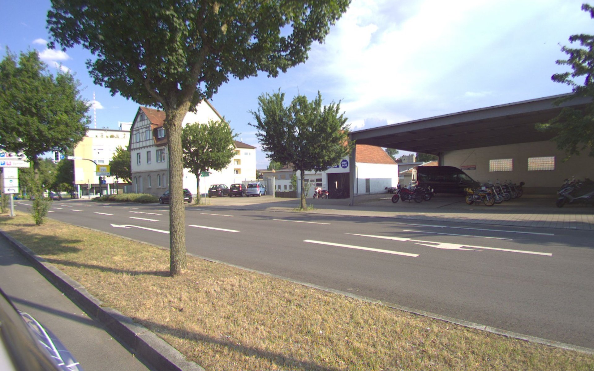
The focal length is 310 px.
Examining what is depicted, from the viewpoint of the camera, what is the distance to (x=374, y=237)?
29.1 feet

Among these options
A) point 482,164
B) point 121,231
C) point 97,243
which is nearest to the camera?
point 97,243

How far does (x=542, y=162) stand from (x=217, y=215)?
1206 inches

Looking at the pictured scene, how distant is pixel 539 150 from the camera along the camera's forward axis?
29.3m

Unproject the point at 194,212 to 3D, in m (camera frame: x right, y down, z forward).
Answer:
(-6.41, 1.80, 20.30)

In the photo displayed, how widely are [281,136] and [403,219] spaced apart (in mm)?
8937

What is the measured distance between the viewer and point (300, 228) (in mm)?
11326

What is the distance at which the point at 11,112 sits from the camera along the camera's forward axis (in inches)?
391

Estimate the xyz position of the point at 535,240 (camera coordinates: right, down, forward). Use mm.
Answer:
(6253, 1408, 7926)

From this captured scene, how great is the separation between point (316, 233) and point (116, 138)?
73.0m

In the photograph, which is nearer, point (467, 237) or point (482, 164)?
point (467, 237)

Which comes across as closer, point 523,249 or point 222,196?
point 523,249

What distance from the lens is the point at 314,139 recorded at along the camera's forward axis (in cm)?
1792

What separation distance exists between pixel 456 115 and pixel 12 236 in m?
19.5

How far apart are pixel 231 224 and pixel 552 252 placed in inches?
400

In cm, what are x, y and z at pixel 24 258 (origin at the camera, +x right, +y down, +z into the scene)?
(-573, 154, 662)

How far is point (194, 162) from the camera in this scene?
2656 cm

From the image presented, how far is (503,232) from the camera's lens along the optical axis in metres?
9.32

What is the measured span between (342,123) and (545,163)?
76.3 feet

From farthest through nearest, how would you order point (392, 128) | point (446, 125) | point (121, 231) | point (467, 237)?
point (392, 128)
point (446, 125)
point (121, 231)
point (467, 237)

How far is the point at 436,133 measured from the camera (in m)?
21.0

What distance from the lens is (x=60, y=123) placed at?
10.8 m

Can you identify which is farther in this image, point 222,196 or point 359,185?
point 222,196
